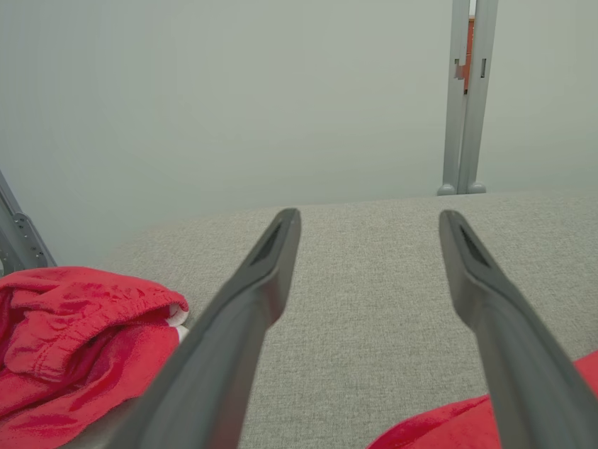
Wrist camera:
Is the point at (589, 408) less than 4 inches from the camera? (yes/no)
yes
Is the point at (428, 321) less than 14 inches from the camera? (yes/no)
yes
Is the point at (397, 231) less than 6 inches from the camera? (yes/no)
no
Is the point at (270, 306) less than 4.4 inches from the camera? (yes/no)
yes
